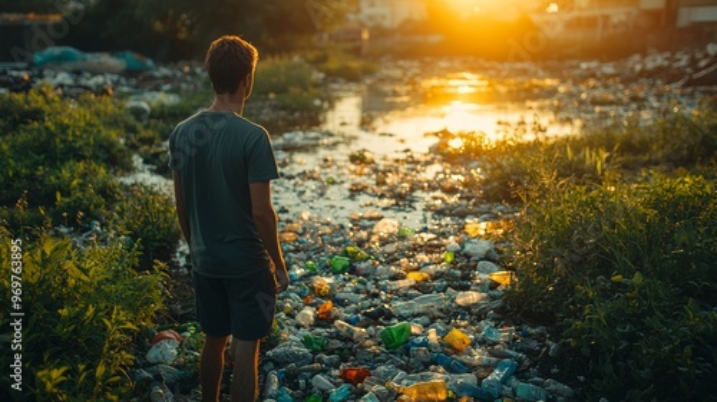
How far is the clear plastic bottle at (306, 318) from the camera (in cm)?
386.1
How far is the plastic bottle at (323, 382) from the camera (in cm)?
317.0
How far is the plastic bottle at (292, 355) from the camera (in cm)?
339.1
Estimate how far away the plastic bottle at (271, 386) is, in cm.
312.6
